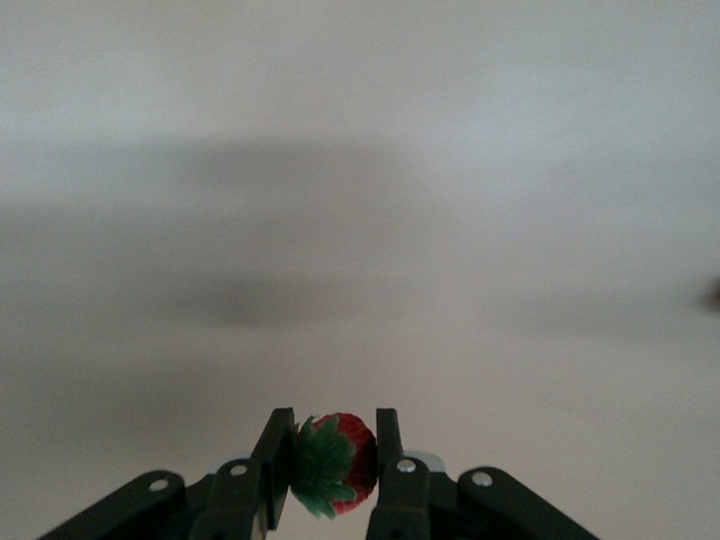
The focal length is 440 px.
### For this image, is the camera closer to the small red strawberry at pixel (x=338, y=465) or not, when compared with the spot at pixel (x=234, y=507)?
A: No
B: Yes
A

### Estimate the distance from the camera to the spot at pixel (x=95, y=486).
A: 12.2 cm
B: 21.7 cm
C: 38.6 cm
C

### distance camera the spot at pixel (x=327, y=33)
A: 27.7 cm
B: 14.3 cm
A

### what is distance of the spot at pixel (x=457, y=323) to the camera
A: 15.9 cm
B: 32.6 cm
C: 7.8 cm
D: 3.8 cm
B

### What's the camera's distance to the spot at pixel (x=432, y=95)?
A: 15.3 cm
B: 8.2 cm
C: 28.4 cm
C

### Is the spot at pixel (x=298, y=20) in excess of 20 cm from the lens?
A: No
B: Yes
B

